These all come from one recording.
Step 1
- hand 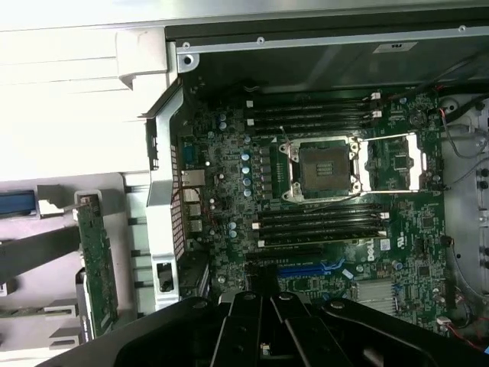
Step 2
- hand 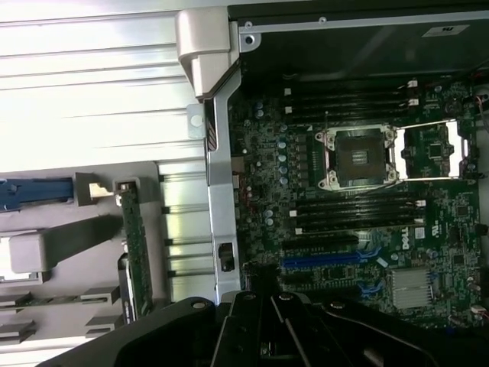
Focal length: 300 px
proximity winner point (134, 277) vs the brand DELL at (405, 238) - point (134, 277)
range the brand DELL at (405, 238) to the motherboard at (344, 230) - 8 centimeters
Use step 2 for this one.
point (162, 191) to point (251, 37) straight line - 22 centimeters
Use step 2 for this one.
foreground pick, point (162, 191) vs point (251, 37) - point (251, 37)
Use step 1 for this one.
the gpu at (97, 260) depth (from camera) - 31 centimeters
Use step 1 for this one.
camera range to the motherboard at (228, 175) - 35 centimeters
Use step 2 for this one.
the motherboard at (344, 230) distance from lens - 35 centimeters
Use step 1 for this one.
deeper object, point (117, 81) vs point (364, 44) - point (117, 81)
